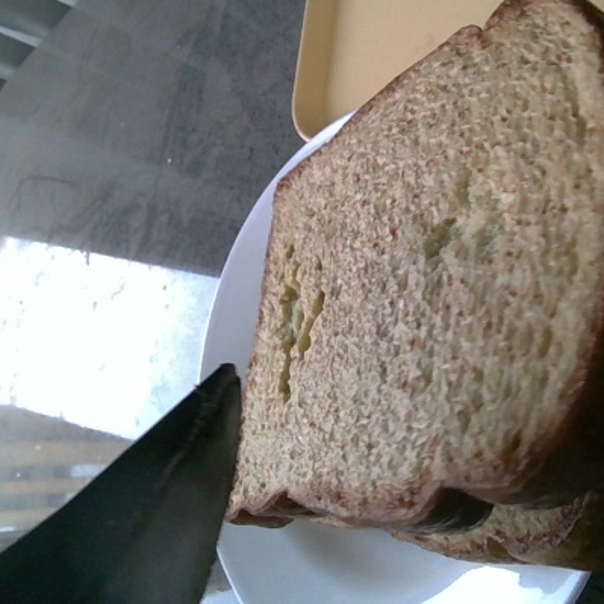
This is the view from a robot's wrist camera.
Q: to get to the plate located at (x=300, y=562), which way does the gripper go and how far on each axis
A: Left: 3.6 centimetres, down: 13.0 centimetres, forward: 5.0 centimetres
